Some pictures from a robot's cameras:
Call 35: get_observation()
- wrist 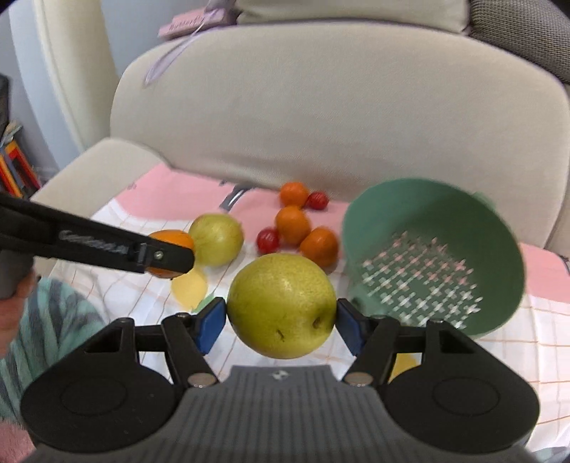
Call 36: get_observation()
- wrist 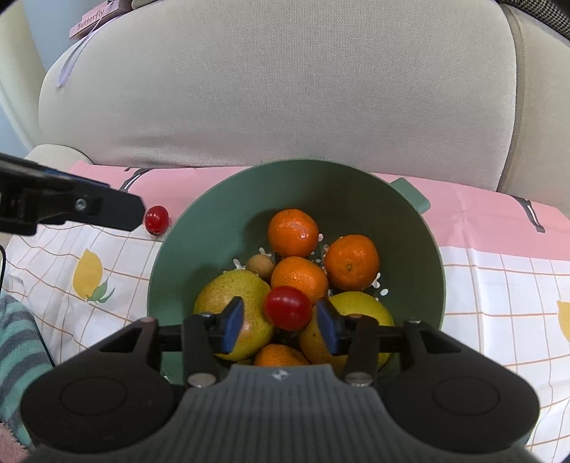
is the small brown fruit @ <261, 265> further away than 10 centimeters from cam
yes
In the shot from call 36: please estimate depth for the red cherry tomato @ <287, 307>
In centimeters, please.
16.8 centimeters
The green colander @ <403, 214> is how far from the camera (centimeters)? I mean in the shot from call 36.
17.9 centimeters
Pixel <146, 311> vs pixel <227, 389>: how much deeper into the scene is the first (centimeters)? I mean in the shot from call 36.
18.6 centimeters
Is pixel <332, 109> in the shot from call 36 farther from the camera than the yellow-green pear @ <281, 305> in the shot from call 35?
yes
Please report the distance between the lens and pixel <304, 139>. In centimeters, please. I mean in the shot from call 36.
32.1 centimeters
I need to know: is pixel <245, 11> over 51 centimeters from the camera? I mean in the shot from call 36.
no
